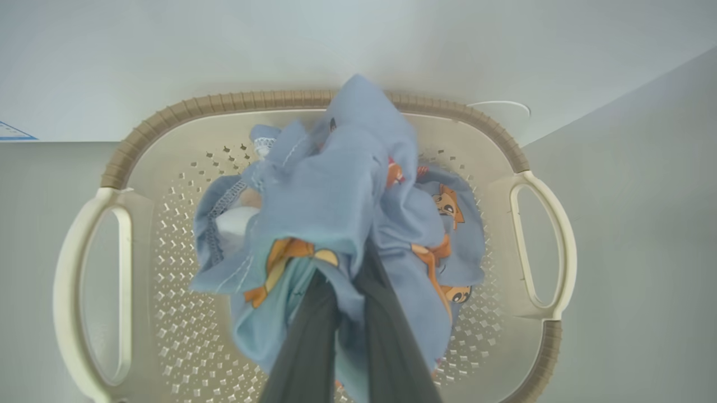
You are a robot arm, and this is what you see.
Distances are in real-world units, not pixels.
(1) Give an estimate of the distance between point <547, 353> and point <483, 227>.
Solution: ~11 centimetres
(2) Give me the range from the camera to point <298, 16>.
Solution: ~14 centimetres
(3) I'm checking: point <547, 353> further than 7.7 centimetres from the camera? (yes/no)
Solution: yes
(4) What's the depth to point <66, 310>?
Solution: ~11 centimetres
